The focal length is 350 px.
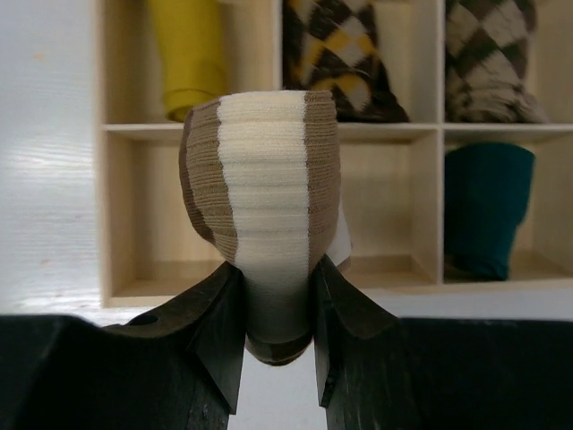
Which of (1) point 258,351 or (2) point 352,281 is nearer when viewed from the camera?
(1) point 258,351

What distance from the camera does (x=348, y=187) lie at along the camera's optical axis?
27.6cm

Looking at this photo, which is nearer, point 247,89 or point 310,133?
point 310,133

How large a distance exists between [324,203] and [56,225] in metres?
0.242

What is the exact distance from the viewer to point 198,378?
0.216 ft

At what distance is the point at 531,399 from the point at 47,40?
333 mm

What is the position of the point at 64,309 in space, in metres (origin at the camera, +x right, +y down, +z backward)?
(-0.174, 0.073, -0.263)

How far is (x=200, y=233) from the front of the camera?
0.382 ft

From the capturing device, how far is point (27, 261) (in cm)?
25.9

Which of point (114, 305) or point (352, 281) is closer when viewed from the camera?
point (114, 305)

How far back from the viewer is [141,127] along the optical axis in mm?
215

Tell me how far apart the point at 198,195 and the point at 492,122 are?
0.221 m

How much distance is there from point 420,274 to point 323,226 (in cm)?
17.9

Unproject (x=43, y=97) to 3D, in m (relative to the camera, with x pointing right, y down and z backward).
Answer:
(-0.184, -0.085, -0.256)

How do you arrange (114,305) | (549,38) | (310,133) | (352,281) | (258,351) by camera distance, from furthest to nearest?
(549,38), (352,281), (114,305), (258,351), (310,133)

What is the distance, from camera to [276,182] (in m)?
0.100

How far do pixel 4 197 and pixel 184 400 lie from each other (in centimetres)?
27.6

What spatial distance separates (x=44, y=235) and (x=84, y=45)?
144 mm

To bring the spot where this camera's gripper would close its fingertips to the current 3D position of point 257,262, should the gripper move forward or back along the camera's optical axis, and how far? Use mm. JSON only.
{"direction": "back", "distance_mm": 40}

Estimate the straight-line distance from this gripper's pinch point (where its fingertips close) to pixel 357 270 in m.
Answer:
0.142

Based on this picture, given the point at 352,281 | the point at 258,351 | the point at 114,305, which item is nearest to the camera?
the point at 258,351

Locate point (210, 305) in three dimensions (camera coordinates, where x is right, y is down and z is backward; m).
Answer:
(-0.020, 0.022, -0.085)

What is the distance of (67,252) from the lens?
0.262 meters

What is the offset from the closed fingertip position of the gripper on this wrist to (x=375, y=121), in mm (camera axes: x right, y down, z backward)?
(57, -77, -75)

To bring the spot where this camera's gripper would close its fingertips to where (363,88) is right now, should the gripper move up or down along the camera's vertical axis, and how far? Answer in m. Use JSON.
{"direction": "up", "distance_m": 0.096}

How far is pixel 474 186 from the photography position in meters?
0.245

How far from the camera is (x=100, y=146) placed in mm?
215
